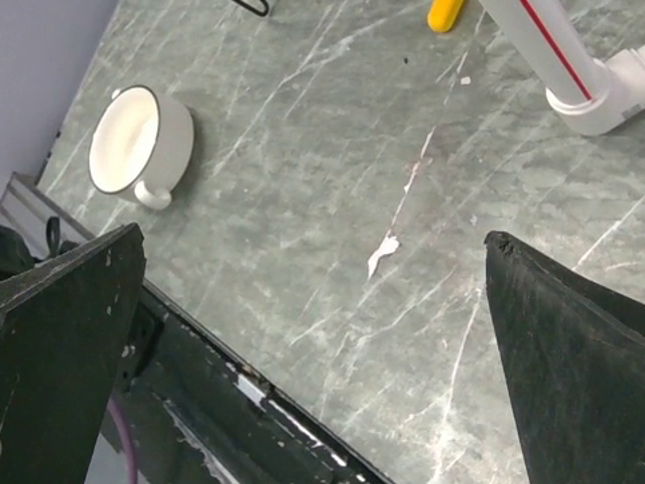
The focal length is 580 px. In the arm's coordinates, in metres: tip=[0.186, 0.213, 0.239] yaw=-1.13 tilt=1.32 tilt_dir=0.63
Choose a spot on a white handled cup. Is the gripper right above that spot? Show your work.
White handled cup: pixel (140, 138)
Going straight down, the gripper lands at: (571, 329)
Error right in the image ≈ -0.348 m
Error up in the image ≈ 0.194 m
Image right, in the arm's axes = (cos(yaw), sin(yaw)) = (cos(-1.13), sin(-1.13)) = (0.427, -0.904)
Image up, in the arm's axes = (-sin(yaw), cos(yaw)) = (0.904, 0.427)
Move = error right × image right + error up × image up = -0.348 × (0.427, -0.904) + 0.194 × (0.904, 0.427) = (0.027, 0.397) m
Target = tip + move = (0.186, 0.213) + (0.027, 0.397) = (0.213, 0.610) m
Length of the move = √(0.027² + 0.397²) = 0.398 m
Lined up (within 0.02 m)? 0.398 ≥ 0.02, so no
